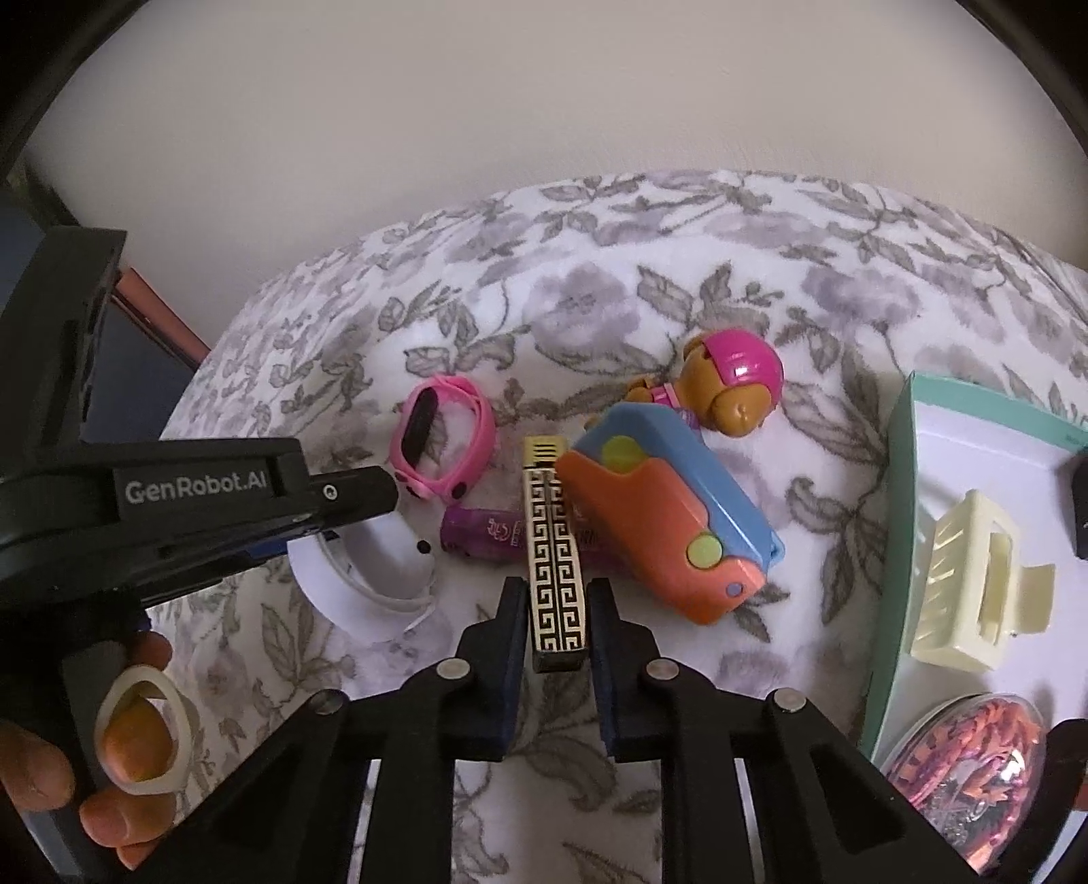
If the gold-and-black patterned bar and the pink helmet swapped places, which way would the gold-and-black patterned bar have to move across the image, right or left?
right

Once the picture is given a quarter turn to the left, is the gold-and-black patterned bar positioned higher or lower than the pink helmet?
lower

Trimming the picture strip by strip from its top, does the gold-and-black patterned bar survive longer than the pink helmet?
yes

